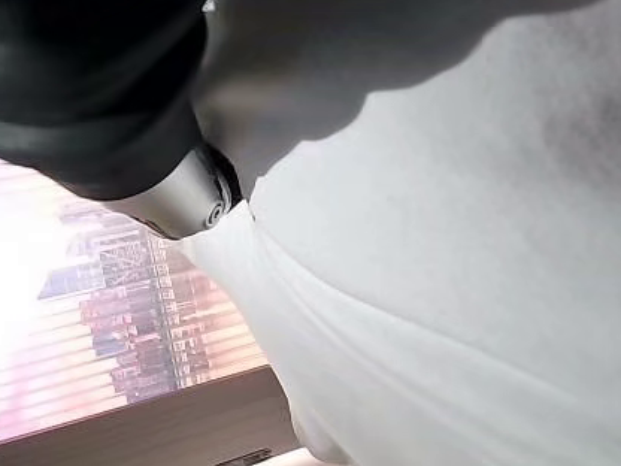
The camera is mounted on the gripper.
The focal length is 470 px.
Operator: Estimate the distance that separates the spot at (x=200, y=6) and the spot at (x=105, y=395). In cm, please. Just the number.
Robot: 159.5
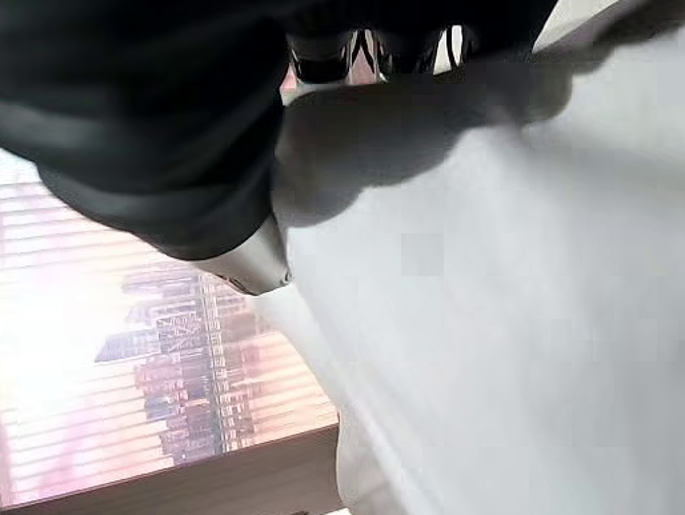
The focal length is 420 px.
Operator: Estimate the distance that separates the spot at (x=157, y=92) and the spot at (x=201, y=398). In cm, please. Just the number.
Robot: 149.5
